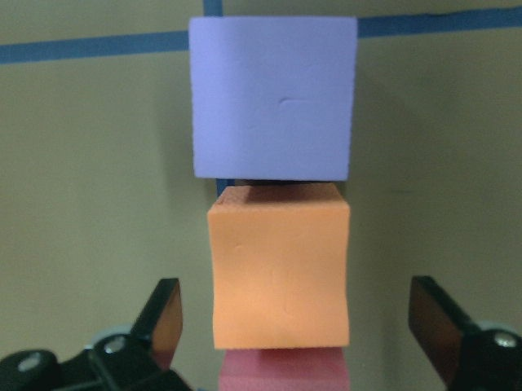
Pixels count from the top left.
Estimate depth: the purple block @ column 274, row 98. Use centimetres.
13.9 cm.

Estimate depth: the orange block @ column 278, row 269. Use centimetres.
15.6 cm.

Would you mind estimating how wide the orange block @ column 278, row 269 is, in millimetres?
54 mm.

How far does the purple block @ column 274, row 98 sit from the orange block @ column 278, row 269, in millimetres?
68 mm.

